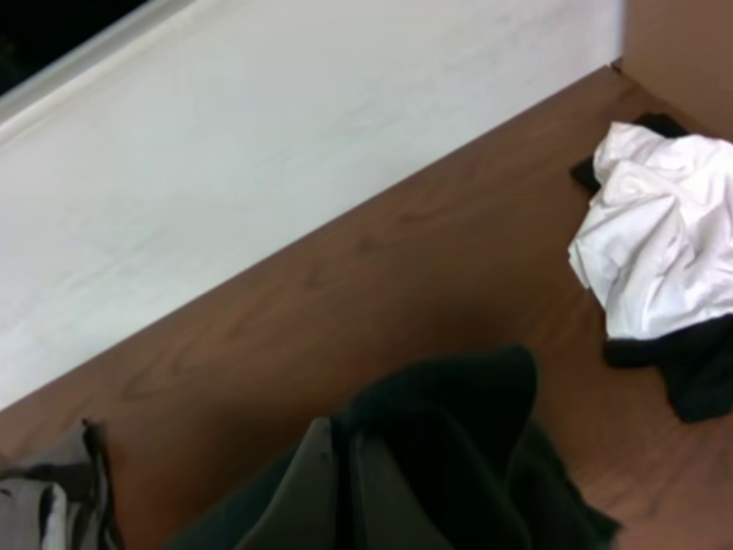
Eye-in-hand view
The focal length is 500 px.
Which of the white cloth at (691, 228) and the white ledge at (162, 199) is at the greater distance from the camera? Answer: the white ledge
